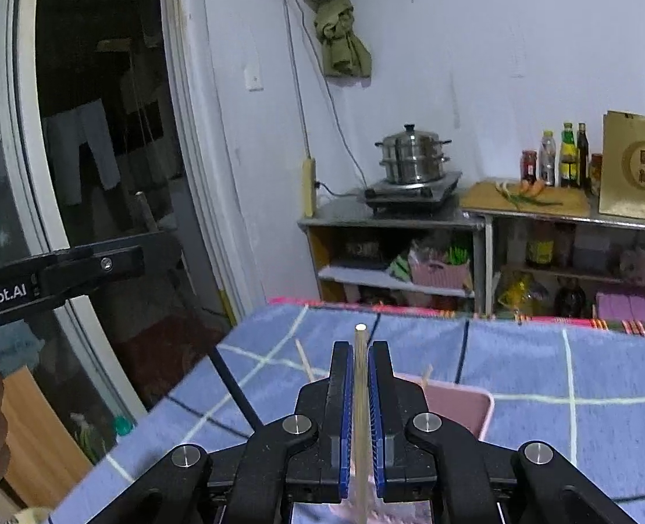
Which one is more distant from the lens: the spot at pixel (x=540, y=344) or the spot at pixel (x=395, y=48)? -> The spot at pixel (x=395, y=48).
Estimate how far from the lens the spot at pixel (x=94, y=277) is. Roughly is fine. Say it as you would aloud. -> Twelve centimetres.
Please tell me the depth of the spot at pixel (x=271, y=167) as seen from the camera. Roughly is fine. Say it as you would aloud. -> One hundred thirty-two centimetres.
